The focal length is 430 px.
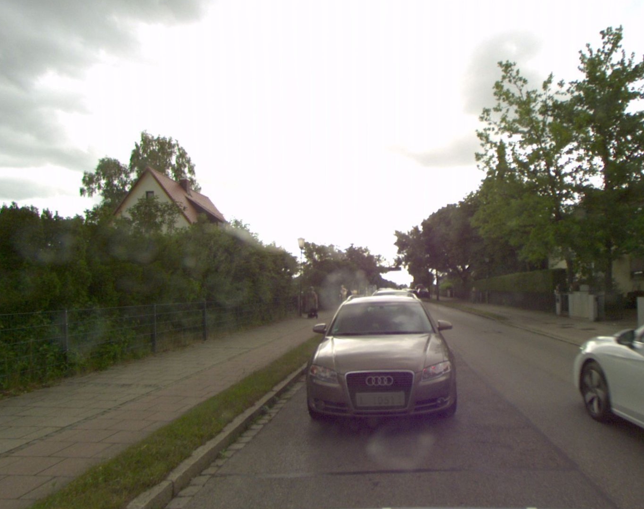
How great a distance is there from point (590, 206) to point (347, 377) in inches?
798

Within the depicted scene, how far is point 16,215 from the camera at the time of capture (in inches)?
314

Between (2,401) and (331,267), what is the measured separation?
25.5 m

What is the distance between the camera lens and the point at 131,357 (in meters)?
9.02

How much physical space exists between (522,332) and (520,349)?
4387 millimetres

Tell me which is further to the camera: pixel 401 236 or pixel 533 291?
pixel 401 236

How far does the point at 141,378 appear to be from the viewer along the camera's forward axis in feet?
26.1

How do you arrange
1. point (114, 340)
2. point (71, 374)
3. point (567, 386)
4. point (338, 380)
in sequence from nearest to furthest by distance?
1. point (338, 380)
2. point (567, 386)
3. point (71, 374)
4. point (114, 340)

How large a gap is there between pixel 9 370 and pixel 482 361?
814 cm

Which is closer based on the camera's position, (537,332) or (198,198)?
(537,332)

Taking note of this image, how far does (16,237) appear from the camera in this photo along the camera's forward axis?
7870 mm

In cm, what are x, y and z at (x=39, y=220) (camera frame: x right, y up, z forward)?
(-485, 53, 858)

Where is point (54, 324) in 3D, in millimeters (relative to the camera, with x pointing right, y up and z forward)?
(-3972, -1111, 7227)

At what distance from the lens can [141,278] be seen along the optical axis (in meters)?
10.3

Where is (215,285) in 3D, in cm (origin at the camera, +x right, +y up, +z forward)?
(-321, -104, 1439)

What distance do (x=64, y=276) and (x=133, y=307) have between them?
1.83 metres

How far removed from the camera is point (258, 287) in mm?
16927

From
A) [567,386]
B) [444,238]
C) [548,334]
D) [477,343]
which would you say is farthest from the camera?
[444,238]

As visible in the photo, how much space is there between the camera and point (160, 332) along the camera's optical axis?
10.2 m

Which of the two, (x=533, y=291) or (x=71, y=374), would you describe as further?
(x=533, y=291)

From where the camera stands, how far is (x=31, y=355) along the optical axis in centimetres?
691

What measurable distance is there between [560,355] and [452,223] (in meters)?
46.8

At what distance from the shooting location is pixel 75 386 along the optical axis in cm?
733
